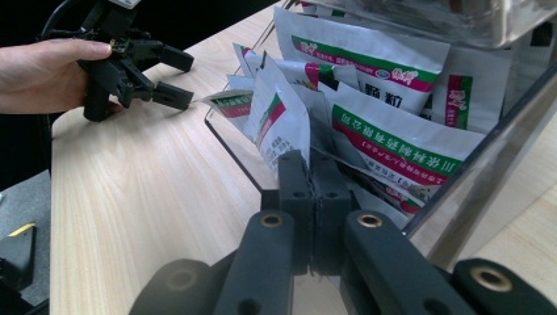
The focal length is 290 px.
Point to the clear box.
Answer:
[485, 163]

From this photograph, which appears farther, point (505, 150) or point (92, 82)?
point (92, 82)

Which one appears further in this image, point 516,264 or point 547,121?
point 516,264

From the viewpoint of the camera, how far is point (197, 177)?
25.0cm

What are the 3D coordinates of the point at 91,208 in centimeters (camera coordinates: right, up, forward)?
(-17.2, -4.7, 26.1)

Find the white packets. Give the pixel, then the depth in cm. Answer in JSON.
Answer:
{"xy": [386, 141], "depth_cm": 10.4}

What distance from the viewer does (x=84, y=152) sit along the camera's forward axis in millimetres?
328

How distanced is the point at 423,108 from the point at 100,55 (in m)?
0.30

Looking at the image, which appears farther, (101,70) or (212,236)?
(101,70)

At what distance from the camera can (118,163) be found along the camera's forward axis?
295 mm

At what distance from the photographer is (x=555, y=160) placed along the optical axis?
0.17 metres

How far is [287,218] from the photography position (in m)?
0.07

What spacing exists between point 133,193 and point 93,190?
5.1cm

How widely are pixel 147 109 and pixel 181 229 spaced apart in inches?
7.84

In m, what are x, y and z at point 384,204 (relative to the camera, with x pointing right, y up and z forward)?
(0.046, -0.020, 0.124)

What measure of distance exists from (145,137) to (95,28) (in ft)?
0.39

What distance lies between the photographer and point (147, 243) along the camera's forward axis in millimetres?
217

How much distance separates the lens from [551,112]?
3.49 inches

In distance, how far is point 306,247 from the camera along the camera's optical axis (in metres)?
0.08
